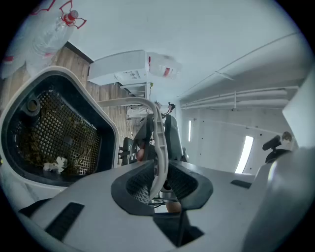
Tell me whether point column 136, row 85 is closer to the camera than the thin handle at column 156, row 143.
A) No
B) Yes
A) No
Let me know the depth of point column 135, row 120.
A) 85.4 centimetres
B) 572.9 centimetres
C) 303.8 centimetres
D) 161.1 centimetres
C) 303.8 centimetres
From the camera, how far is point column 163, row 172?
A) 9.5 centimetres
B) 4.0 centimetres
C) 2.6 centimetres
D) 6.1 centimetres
A) 9.5 centimetres
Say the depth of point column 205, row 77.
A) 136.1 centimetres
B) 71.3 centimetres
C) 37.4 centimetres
A) 136.1 centimetres
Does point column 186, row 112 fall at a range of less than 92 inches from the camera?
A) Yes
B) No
B) No
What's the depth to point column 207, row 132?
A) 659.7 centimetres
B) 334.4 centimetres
B) 334.4 centimetres
